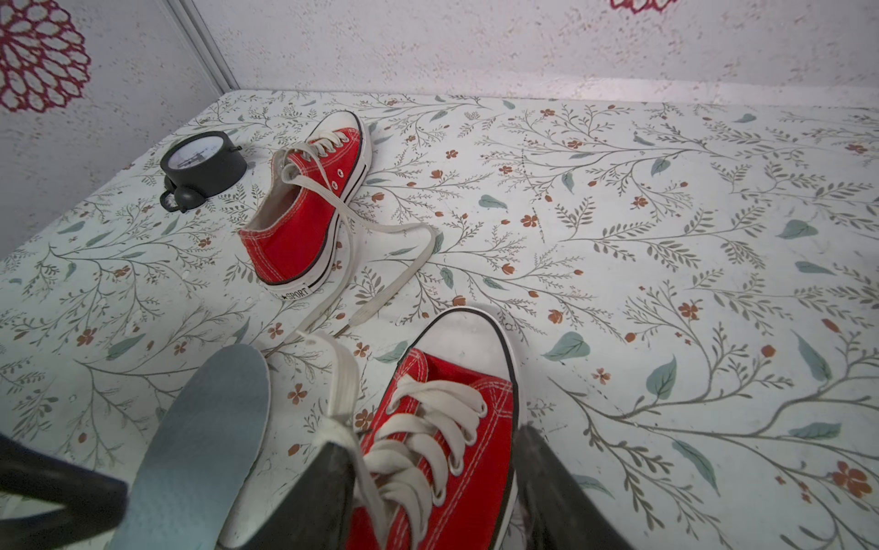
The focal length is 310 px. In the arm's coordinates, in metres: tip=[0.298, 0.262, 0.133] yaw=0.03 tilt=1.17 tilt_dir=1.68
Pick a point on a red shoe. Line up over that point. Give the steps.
Red shoe: at (435, 497)
Where the gripper would land: (462, 484)
Offset right in the picture ≈ -0.012 m
Offset up in the picture ≈ -0.006 m
Picture right, in the arm's axes = (cos(yaw), sin(yaw)) = (cos(0.03), sin(0.03)) = (1.000, 0.030)
Picture up, in the arm's axes = (-sin(yaw), cos(yaw)) = (-0.030, 1.000)
Move = offset right * picture right + offset up * picture up = -0.012 * (1.000, 0.030) + (-0.006) * (-0.030, 1.000) = (-0.012, -0.006) m
Goal = tip + move = (0.298, 0.262) + (-0.012, -0.006) = (0.286, 0.256) m
Length of the move = sqrt((-0.012)^2 + (-0.006)^2) = 0.013 m
Already lined up (within 0.02 m)? 0.013 < 0.02, so yes
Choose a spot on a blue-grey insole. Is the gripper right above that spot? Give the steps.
Blue-grey insole: at (203, 451)
Where the gripper would land: (462, 484)
Offset right in the picture ≈ -0.180 m
Offset up in the picture ≈ 0.022 m
Picture right, in the arm's axes = (cos(yaw), sin(yaw)) = (cos(0.03), sin(0.03)) = (1.000, 0.030)
Picture up, in the arm's axes = (-sin(yaw), cos(yaw)) = (-0.030, 1.000)
Move = offset right * picture right + offset up * picture up = -0.180 * (1.000, 0.030) + 0.022 * (-0.030, 1.000) = (-0.181, 0.017) m
Goal = tip + move = (0.298, 0.262) + (-0.181, 0.017) = (0.117, 0.279) m
Length of the move = sqrt((-0.181)^2 + 0.017^2) = 0.182 m
Lined up (within 0.02 m)? 0.182 >= 0.02, so no
